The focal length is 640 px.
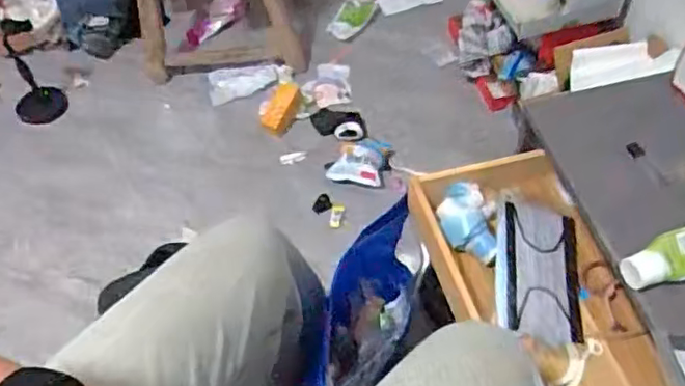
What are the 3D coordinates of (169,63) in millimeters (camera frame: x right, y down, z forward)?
(-406, -304, 1500)

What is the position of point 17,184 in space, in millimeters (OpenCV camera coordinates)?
(-655, -18, 1284)

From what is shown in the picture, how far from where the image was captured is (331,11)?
1.628 metres

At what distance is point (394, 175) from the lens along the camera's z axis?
4.082 ft

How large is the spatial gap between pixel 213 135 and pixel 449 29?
1.908 ft

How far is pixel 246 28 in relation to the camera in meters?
1.551

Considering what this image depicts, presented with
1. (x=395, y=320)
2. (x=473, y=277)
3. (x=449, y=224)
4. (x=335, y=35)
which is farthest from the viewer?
(x=335, y=35)

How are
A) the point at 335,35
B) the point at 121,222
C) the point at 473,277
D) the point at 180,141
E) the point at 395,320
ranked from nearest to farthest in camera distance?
the point at 395,320, the point at 473,277, the point at 121,222, the point at 180,141, the point at 335,35

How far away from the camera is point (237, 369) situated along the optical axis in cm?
56.3

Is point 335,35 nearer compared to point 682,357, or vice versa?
point 682,357

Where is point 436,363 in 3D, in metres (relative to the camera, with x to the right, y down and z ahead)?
(0.073, 0.132, 0.493)

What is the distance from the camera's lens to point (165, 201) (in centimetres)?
122.7

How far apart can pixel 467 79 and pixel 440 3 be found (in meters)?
0.275

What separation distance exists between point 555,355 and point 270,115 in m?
0.853

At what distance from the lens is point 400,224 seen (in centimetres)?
86.8

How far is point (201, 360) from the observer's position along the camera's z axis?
54.5cm

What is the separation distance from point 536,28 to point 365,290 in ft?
2.169

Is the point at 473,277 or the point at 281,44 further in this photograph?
the point at 281,44

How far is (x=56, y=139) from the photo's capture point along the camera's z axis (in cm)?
140.4

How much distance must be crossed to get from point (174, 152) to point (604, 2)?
88.4 cm

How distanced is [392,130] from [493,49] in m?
0.292

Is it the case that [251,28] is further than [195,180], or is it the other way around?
[251,28]

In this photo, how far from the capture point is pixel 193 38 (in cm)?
156.9
